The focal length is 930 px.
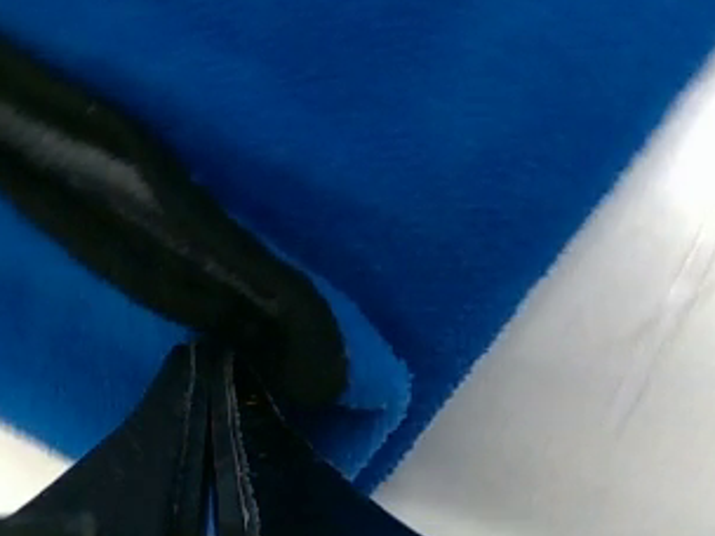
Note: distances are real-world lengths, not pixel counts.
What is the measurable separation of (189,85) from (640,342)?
77mm

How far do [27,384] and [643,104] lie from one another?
0.111 meters

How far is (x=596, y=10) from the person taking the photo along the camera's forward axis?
0.125m

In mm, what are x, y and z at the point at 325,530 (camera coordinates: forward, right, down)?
(79, -3, 22)

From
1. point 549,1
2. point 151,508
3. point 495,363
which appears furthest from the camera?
point 495,363

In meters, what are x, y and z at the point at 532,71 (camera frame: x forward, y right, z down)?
(0.130, 0.023, -0.027)

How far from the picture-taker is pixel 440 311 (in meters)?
0.145

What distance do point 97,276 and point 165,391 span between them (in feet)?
0.121

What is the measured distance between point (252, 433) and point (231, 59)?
6.0 centimetres

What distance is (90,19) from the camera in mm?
137

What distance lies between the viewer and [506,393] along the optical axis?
15.0 centimetres

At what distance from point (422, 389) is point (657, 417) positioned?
1.38 inches

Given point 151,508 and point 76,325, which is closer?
point 151,508

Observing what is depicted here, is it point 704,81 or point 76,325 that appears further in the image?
point 76,325

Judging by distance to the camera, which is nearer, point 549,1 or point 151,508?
point 151,508

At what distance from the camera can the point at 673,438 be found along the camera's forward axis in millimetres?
148

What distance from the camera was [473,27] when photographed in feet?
0.421

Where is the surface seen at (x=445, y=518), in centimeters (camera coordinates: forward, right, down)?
(16.2, 1.5, 4.3)

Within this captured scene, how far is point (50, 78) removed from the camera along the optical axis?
13.8 cm

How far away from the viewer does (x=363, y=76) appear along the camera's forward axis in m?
0.134

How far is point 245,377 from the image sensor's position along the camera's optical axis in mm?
127

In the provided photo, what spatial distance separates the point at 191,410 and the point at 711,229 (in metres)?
0.075

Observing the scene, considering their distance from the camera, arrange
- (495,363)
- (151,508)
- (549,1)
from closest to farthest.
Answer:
(151,508) < (549,1) < (495,363)
